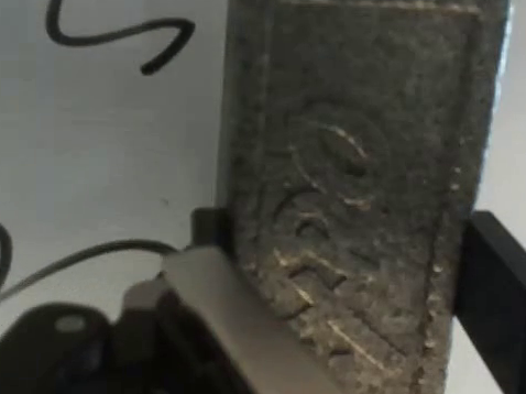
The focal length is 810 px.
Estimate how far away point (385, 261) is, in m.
0.165
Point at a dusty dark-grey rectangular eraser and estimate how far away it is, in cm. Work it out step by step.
Position in the image: (363, 47)
Endpoints: (220, 178), (472, 201)
Apparent size = √((472 − 220)² + (201 − 178)²) = 253 px
Physical size ≈ 5.1 cm
Distance from the camera = focal length × physical size / apparent size = 810 × 5.1 / 253 = 16.3 cm
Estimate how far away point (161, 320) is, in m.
0.120
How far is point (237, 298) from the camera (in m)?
0.122
